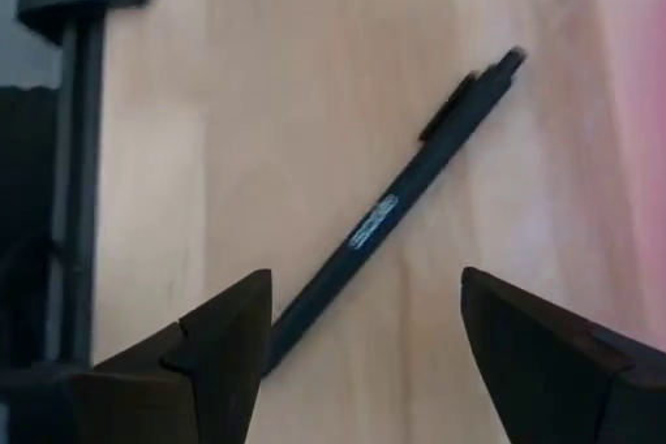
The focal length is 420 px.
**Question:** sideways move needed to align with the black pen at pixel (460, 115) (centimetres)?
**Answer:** Roughly 3.1 centimetres to the right.

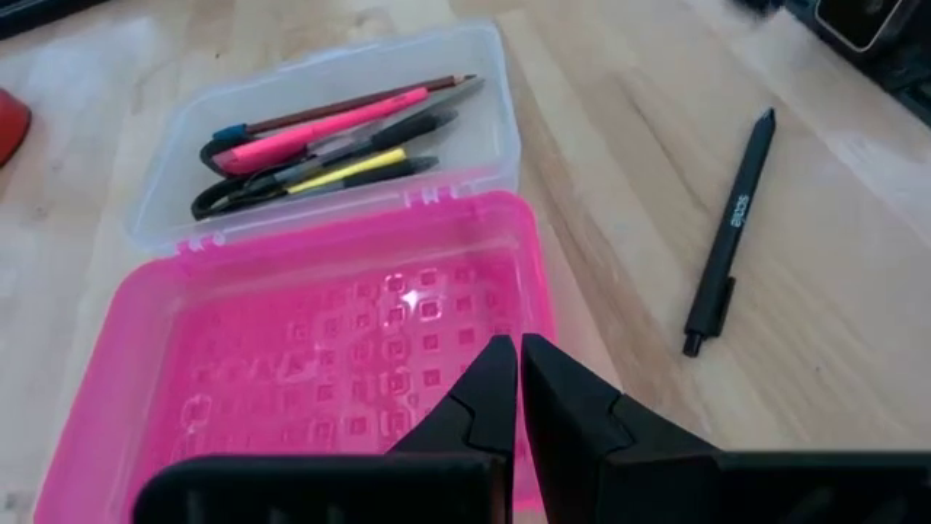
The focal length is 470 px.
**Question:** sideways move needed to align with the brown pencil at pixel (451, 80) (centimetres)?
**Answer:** Roughly 2.3 centimetres to the left.

